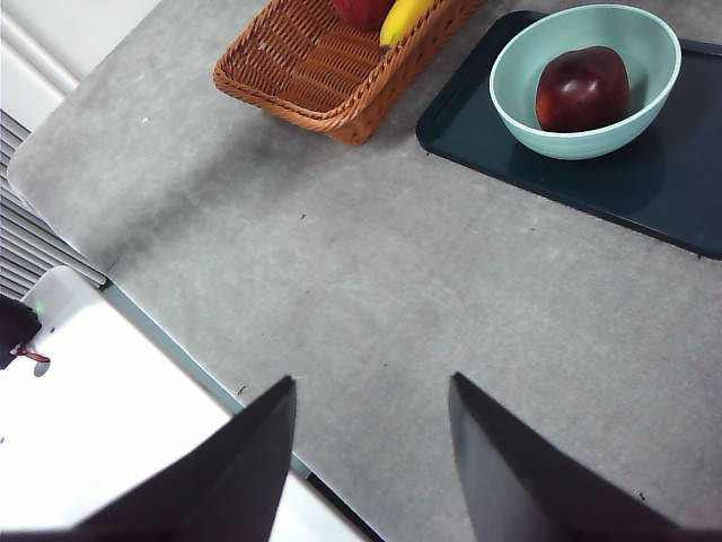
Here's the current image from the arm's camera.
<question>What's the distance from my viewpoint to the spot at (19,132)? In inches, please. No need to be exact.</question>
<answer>53in</answer>
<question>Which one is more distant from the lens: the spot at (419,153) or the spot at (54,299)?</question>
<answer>the spot at (54,299)</answer>
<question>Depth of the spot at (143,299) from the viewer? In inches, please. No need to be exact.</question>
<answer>19in</answer>
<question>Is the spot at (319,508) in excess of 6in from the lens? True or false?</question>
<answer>true</answer>
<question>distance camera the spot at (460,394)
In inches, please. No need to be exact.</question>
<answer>4in</answer>
